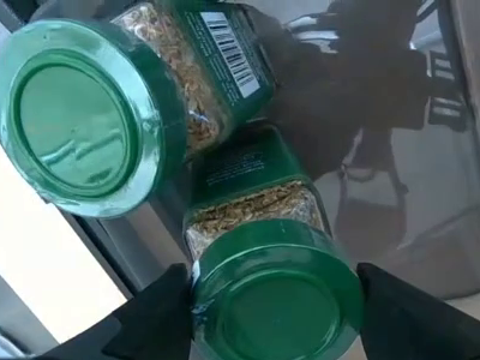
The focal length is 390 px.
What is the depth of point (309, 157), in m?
0.189
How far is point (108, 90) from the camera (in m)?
0.079
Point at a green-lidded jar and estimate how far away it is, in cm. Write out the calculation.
Location: (277, 289)
Opposite edges: (193, 301), (363, 301)
Apparent size = 363 - 193 = 170 px
Physical size: about 4.0 cm
Distance from the camera = focal length * physical size / apparent size = 390 * 4.0 / 170 = 9.2 cm
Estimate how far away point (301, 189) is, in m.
0.113
